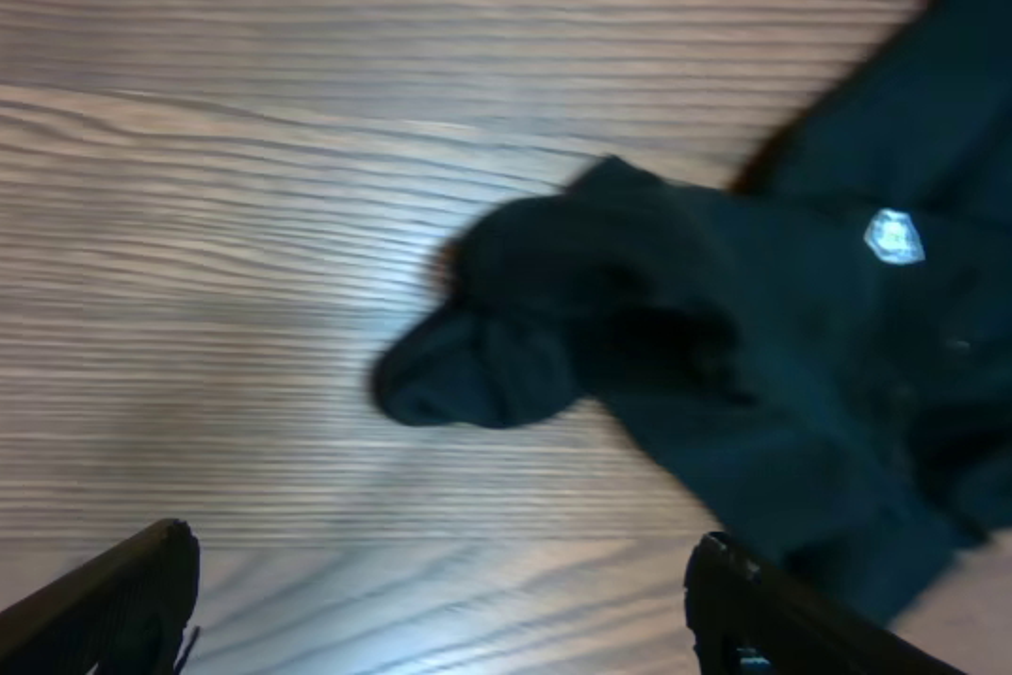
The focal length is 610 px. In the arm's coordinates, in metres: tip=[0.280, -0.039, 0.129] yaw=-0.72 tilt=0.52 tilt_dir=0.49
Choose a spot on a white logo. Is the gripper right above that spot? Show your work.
White logo: at (894, 242)
Where the gripper would land: (369, 435)
Gap right in the picture ~ 0.214 m
Gap up in the picture ~ 0.081 m
Picture right, in the arm's axes = (cos(yaw), sin(yaw)) = (cos(-0.72), sin(-0.72)) = (0.752, -0.659)
Picture up, in the arm's axes = (-sin(yaw), cos(yaw)) = (0.659, 0.752)
Move = gap right * picture right + gap up * picture up = 0.214 * (0.752, -0.659) + 0.081 * (0.659, 0.752) = (0.214, -0.080) m
Goal = tip + move = (0.280, -0.039) + (0.214, -0.080) = (0.494, -0.119) m
Length of the move = sqrt(0.214**2 + (-0.080)**2) = 0.228 m
Lined up (within 0.02 m)? 0.228 >= 0.02, so no
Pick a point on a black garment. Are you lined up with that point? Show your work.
Black garment: at (818, 376)
Where the gripper would land: (369, 435)
Gap right in the picture ~ 0.179 m
Gap up in the picture ~ 0.025 m
Picture right, in the arm's axes = (cos(yaw), sin(yaw)) = (cos(-0.72), sin(-0.72)) = (0.752, -0.659)
Picture up, in the arm's axes = (-sin(yaw), cos(yaw)) = (0.659, 0.752)
Move = gap right * picture right + gap up * picture up = 0.179 * (0.752, -0.659) + 0.025 * (0.659, 0.752) = (0.151, -0.099) m
Goal = tip + move = (0.280, -0.039) + (0.151, -0.099) = (0.431, -0.138) m
Length of the move = sqrt(0.151**2 + (-0.099)**2) = 0.181 m
Lined up (within 0.02 m)? 0.181 >= 0.02, so no
